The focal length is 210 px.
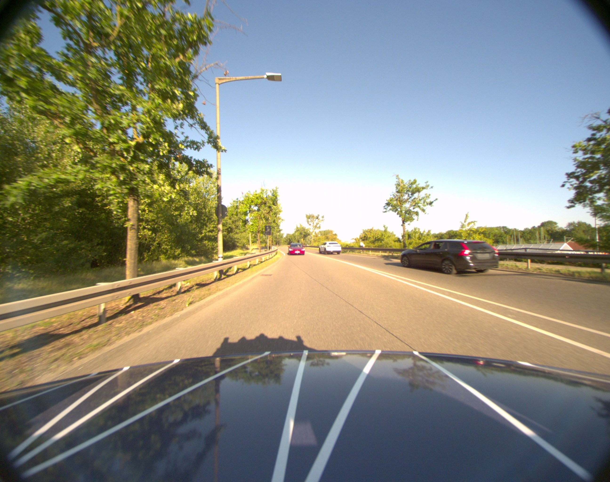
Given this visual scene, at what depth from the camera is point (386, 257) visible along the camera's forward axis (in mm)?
18682

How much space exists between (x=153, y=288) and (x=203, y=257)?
1499 cm

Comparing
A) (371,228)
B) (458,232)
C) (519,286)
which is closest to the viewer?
(519,286)

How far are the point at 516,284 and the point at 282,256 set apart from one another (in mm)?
17538

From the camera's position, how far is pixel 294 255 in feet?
84.4

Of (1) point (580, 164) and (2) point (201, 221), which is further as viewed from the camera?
(2) point (201, 221)

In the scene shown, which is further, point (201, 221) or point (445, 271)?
point (201, 221)

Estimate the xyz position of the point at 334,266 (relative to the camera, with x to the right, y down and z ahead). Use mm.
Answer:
(1838, 1506, 14162)

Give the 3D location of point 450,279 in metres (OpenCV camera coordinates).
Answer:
(5.85, 1.45, 8.66)

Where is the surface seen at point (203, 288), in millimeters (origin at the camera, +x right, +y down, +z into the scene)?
(-3470, 1530, 7260)

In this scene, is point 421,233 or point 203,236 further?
point 421,233

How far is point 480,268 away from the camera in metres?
7.48

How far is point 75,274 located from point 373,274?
505 inches

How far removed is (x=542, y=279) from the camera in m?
8.00

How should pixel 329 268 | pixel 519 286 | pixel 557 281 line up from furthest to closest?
pixel 329 268
pixel 557 281
pixel 519 286

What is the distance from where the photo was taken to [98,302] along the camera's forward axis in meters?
3.35

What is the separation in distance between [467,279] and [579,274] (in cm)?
431

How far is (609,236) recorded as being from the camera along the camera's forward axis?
9.57 meters

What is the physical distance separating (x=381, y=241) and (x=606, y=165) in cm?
2406

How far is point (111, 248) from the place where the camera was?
13773 millimetres

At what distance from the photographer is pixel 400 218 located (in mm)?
17826

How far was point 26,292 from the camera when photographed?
6.36 metres

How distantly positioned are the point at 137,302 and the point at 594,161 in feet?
50.4
